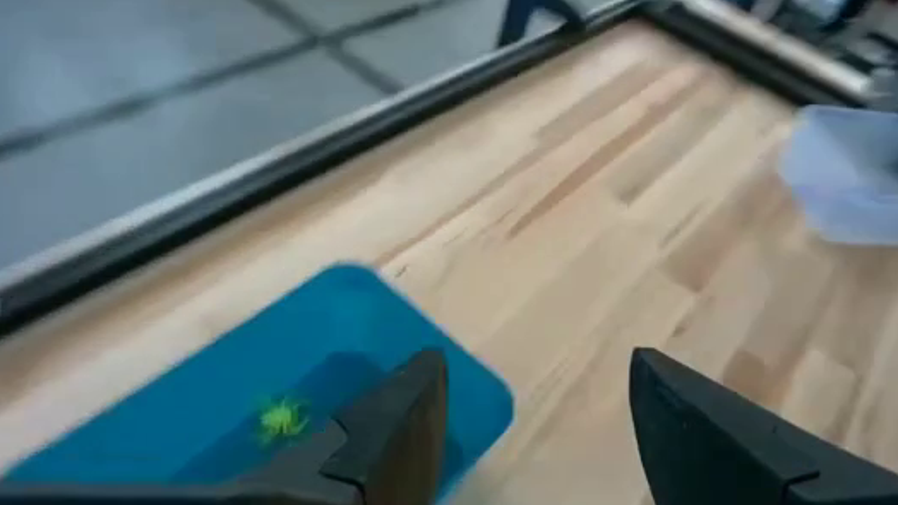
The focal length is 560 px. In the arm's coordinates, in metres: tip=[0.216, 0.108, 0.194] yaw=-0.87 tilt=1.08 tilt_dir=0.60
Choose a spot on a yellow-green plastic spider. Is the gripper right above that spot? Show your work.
Yellow-green plastic spider: at (281, 421)
Going straight down, the gripper lands: below the image
Gap right in the image ~ -0.089 m
Gap up in the image ~ 0.085 m
Image right, in the arm's axes = (cos(yaw), sin(yaw)) = (cos(-0.87), sin(-0.87)) = (0.645, -0.764)
Image up, in the arm's axes = (-sin(yaw), cos(yaw)) = (0.764, 0.645)
Move = gap right * image right + gap up * image up = -0.089 * (0.645, -0.764) + 0.085 * (0.764, 0.645) = (0.008, 0.123) m
Goal = tip + move = (0.216, 0.108) + (0.008, 0.123) = (0.224, 0.231) m
Length of the move = sqrt(0.008**2 + 0.123**2) = 0.123 m
Lined up (within 0.02 m)? 0.123 >= 0.02, so no
